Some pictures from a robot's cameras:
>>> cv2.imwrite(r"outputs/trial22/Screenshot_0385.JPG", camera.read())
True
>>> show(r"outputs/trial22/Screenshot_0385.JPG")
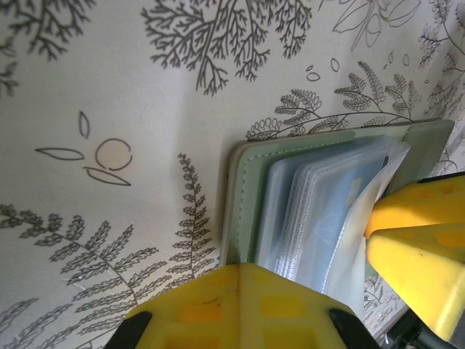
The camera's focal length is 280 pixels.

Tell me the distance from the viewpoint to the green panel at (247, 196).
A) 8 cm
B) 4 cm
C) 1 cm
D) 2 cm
A)
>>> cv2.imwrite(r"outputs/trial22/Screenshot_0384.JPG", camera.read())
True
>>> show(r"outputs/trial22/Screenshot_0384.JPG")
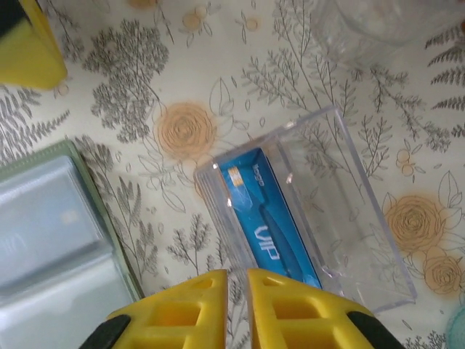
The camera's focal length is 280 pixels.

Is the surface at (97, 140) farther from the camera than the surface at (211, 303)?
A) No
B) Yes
B)
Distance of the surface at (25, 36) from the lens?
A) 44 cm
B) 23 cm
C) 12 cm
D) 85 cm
C)
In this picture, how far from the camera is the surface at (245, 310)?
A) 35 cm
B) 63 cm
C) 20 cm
C)
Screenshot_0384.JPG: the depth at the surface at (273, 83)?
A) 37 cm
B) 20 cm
B)
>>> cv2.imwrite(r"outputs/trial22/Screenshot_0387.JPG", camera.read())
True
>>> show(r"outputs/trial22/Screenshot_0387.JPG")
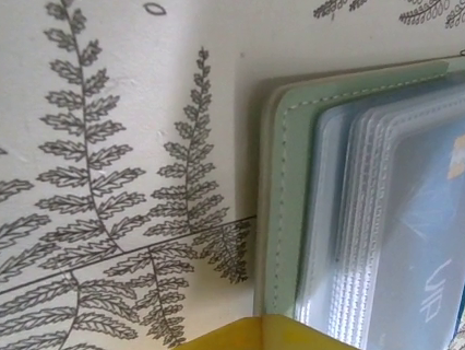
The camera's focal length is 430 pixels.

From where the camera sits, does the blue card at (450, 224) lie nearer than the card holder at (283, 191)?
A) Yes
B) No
B)
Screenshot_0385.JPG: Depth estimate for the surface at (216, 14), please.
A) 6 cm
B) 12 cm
A)
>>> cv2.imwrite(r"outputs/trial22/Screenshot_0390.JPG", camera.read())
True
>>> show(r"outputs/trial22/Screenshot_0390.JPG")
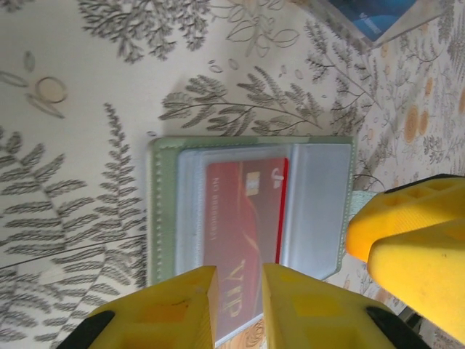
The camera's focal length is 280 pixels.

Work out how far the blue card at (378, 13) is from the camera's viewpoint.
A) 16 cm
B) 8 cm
A)
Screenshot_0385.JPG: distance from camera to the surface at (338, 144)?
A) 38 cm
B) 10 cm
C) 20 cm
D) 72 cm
B)
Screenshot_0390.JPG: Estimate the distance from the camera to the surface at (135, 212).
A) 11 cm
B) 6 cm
A)
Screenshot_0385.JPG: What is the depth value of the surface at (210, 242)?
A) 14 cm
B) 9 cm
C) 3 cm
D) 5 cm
B)
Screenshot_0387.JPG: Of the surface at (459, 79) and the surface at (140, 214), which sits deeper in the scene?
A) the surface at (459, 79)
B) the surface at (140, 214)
A)
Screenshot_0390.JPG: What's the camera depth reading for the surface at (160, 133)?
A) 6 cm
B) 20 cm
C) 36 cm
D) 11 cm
D)
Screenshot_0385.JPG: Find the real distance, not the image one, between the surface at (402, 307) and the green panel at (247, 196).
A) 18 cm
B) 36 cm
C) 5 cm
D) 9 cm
B)
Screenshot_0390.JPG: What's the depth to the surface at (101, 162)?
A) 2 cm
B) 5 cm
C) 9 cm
C)
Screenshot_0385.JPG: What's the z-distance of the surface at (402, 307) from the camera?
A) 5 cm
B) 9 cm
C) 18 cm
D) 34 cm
D)
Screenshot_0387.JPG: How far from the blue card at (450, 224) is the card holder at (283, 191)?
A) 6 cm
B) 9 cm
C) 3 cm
A)
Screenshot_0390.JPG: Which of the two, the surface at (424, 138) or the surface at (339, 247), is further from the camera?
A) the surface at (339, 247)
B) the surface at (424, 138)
B)
